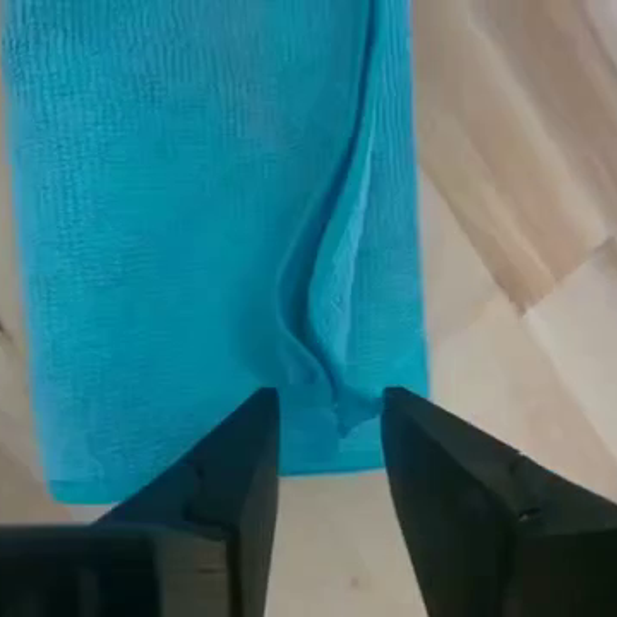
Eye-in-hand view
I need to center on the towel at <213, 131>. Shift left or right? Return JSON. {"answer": "left"}
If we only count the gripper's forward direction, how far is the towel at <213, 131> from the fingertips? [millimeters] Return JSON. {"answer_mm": 56}
